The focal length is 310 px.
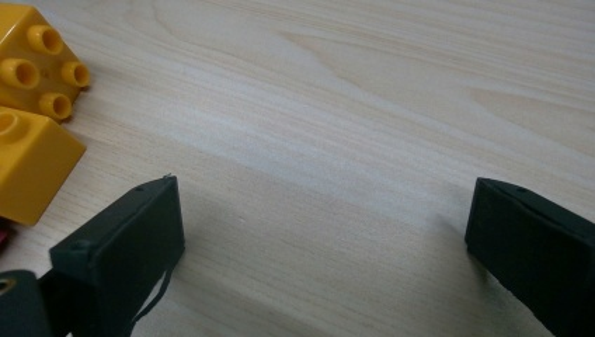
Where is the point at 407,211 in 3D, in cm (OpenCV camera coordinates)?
(3.7, 1.5, 10.2)

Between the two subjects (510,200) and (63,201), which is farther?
(63,201)

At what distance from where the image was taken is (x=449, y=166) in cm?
11.0

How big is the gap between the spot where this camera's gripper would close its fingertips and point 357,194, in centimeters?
1.4

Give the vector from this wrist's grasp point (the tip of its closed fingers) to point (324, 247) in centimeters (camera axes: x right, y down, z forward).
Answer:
(0.0, 1.9, -1.5)

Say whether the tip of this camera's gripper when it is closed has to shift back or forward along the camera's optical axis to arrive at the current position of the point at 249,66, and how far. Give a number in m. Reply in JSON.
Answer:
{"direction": "forward", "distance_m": 0.021}

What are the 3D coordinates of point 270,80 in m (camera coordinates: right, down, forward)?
(-0.011, -0.037, 0.130)

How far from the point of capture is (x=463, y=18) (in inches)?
5.82

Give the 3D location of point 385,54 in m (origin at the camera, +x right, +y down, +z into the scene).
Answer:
(0.040, -0.051, 0.137)

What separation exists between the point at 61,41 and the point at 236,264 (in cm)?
10.4

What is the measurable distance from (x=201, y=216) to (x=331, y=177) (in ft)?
0.153

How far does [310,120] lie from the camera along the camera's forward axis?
12.0 centimetres

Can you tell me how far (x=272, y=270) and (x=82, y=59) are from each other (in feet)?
0.418

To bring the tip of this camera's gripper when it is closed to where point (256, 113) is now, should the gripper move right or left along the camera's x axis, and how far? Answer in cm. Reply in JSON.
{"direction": "left", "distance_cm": 2.5}

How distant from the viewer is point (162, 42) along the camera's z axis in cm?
14.1

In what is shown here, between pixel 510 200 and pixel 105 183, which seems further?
pixel 105 183

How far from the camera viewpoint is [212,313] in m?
0.088

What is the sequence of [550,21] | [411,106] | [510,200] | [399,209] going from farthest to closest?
[550,21] → [411,106] → [399,209] → [510,200]

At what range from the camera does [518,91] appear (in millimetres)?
126

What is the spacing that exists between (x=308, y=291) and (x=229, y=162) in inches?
2.05

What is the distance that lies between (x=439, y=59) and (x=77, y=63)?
0.151m

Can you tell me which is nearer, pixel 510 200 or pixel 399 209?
pixel 510 200

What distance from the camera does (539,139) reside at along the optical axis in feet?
0.379

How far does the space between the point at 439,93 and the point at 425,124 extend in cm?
1.8

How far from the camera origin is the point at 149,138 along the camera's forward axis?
4.58 inches

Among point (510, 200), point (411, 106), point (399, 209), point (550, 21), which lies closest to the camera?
point (510, 200)

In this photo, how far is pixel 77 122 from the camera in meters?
0.120
